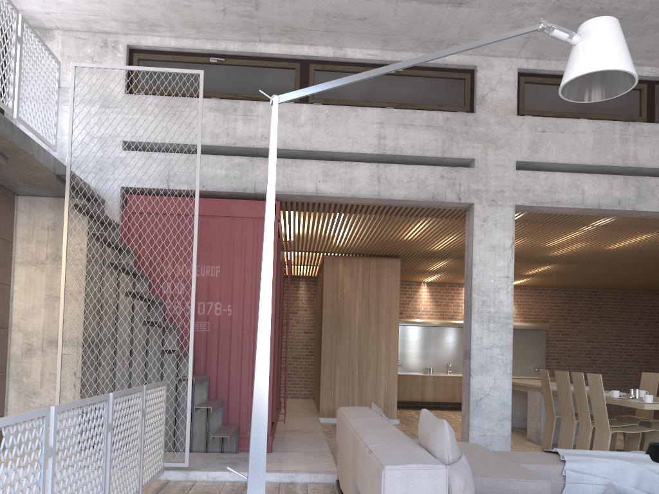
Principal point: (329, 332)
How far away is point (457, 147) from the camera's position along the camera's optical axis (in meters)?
7.04

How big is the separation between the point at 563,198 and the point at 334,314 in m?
4.85

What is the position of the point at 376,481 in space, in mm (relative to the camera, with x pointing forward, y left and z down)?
(2975, -246, 788)

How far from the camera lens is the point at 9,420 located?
2554 mm

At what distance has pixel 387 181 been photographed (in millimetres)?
6971

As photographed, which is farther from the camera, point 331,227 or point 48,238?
point 331,227

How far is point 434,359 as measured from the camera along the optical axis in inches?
570

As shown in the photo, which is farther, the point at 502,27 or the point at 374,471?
the point at 502,27

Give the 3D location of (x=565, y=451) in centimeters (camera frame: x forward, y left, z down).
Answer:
(516, -216, 110)

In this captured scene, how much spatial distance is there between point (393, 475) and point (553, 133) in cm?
593

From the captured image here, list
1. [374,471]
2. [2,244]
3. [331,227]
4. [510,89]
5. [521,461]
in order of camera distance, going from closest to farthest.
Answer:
[374,471], [521,461], [2,244], [510,89], [331,227]

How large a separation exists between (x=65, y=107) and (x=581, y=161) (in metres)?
6.37

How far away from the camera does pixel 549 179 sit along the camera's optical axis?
709 centimetres

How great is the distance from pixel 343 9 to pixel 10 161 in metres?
3.83

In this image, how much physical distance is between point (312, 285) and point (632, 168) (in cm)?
874

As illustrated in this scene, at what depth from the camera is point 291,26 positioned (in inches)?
259

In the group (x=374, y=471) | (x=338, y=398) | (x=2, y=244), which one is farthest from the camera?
(x=338, y=398)

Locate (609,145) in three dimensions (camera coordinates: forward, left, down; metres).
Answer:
(7.16, -3.56, -2.36)

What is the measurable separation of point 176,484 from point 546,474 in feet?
11.3

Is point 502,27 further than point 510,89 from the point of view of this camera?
No

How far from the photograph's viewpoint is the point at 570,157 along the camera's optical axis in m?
7.12

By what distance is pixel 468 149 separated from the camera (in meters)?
7.04

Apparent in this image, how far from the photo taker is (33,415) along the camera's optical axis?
279 cm
